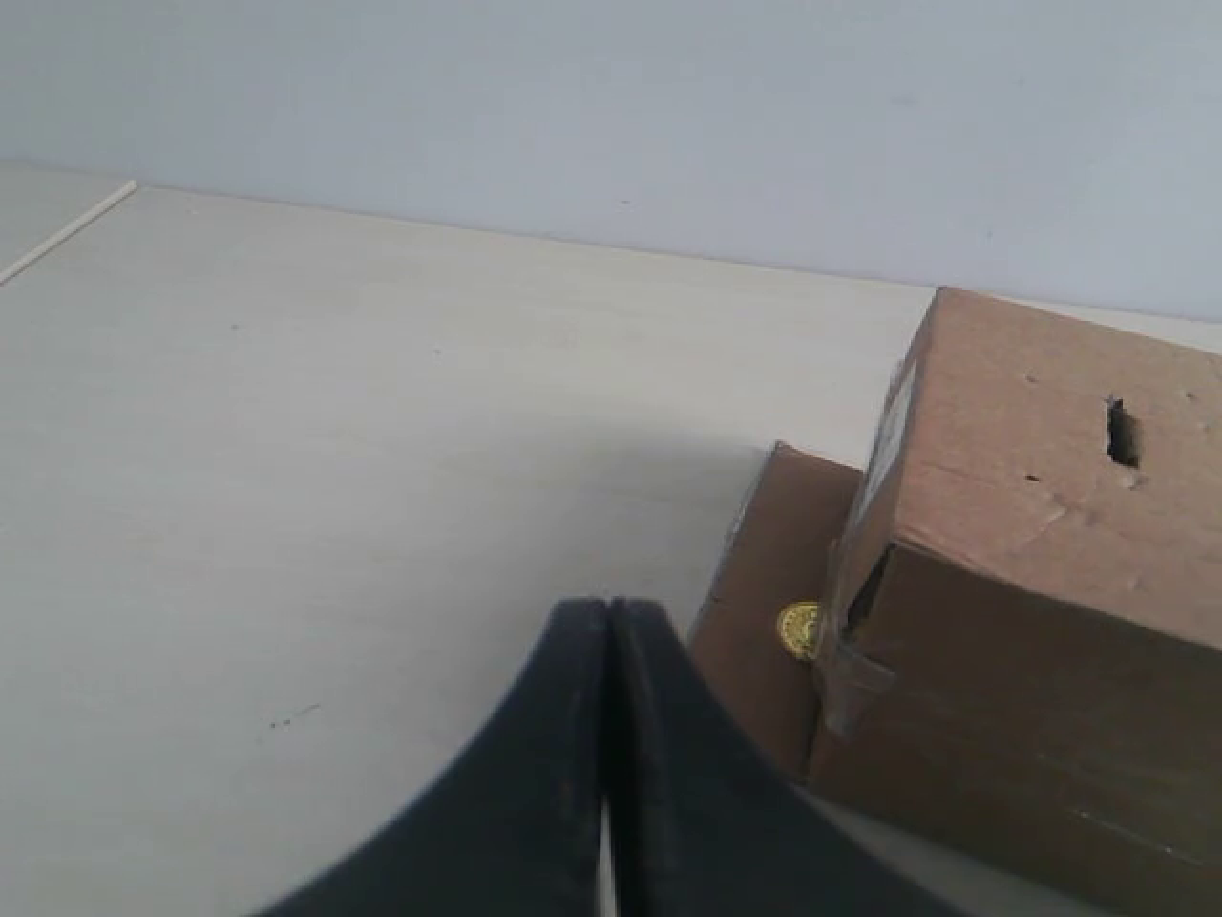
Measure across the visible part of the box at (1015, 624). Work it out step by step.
Actual size ≈ 21.7 cm
Opposite edges: (1015, 306), (1015, 870)
Size in pixels = 870 - 306 = 564 px
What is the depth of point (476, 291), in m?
0.607
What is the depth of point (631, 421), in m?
0.500
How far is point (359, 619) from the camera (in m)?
0.367
